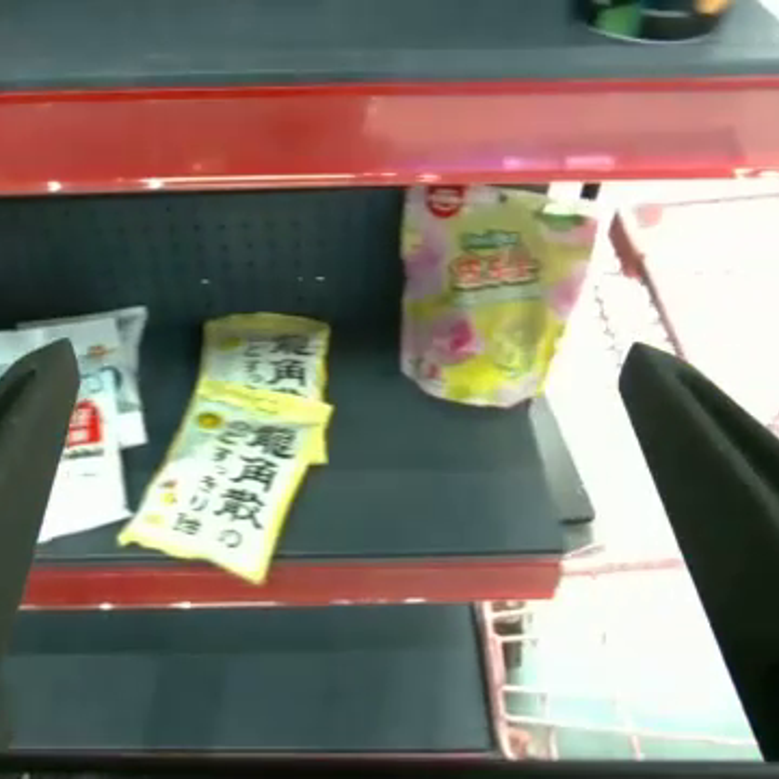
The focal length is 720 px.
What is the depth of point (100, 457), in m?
0.64
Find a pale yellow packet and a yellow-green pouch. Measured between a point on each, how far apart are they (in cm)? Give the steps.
Pale yellow packet: pixel (249, 442), depth ≈ 65.3 cm
Yellow-green pouch: pixel (490, 293), depth ≈ 64.5 cm
Difference across the image ≈ 25.6 cm
Depth difference = 65.3 − 64.5 = 0.8 cm
Straight-line distance = √(difference across the image² + depth difference²) = √(25.6² + 0.8²) = 25.6 cm
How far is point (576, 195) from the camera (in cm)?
61.2
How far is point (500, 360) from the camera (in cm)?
66.9
